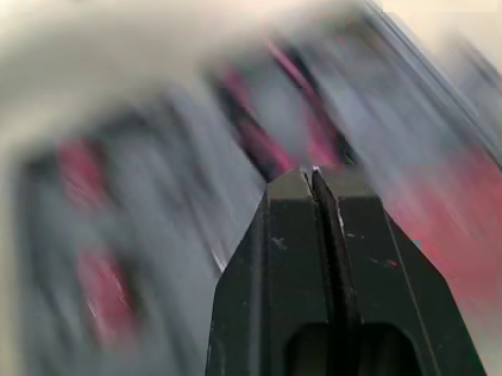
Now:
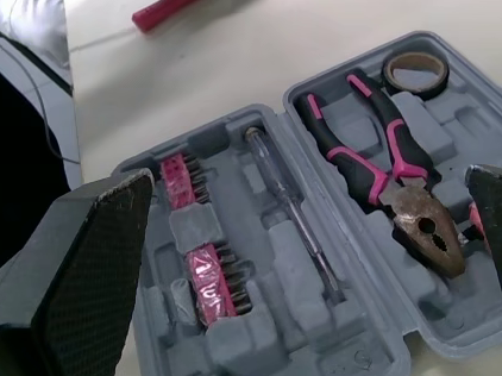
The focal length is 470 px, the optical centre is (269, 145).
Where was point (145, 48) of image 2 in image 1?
[60, 8]
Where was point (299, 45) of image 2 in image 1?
[226, 8]
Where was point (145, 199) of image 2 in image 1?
on the gripper
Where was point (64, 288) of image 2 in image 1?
on the gripper
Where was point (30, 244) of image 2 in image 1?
on the gripper
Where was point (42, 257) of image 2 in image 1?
on the gripper
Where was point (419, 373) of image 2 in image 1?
out of view
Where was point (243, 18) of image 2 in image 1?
out of view
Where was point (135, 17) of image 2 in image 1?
out of view
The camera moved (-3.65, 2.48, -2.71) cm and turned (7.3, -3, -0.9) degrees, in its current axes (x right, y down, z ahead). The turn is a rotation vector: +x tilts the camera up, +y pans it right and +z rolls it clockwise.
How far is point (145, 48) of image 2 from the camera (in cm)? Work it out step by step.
In image 1: (60, 8)
Lens distortion: small
Corrected for the turn = (60, 8) rotated by (-7.3, 3, 0.9) degrees = (96, 70)
Disparity in x = 96 − 145 = -49 px
Pixels from centre = 96 − 269 = -173 px
Depth = (focal length × move right − pixels from centre × move ahead) / disparity = (470 × (-3.65) − (-173) × (-2.71)) / (-49) = (-1715.5 − 468.83) / (-49) = -2184.33 / (-49) = 44.6 cm
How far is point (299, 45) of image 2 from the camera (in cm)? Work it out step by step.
In image 1: (226, 8)
Lens distortion: small
Corrected for the turn = (226, 8) rotated by (-7.3, 3, 0.9) degrees = (253, 71)
Disparity in x = 253 − 299 = -46 px
Pixels from centre = 253 − 269 = -16 px
Depth = (focal length × move right − pixels from centre × move ahead) / disparity = (470 × (-3.65) − (-16) × (-2.71)) / (-46) = (-1715.5 − 43.36) / (-46) = -1758.86 / (-46) = 38.2 cm
